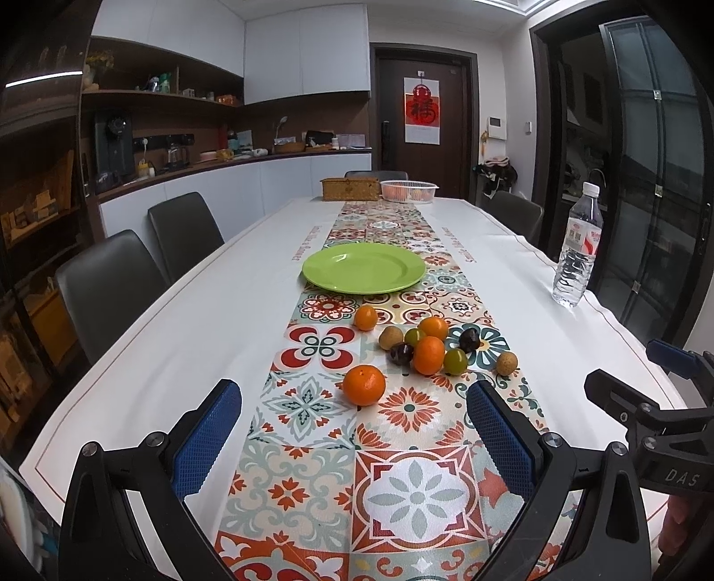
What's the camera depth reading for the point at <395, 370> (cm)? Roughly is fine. 29 cm
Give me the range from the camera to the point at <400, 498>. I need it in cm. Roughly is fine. 17 cm
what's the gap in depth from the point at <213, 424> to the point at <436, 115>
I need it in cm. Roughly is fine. 194 cm
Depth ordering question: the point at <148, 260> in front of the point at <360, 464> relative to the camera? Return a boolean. false
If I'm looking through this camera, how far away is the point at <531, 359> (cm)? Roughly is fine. 29 cm
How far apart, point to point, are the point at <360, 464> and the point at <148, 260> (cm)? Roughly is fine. 92 cm
